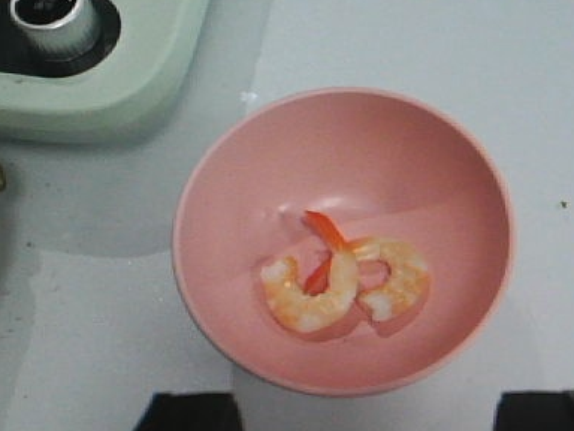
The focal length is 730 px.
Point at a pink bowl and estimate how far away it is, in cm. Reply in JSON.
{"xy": [371, 157], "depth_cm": 33.3}
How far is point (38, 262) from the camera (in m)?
0.350
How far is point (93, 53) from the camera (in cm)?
32.3
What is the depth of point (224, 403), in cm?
10.4
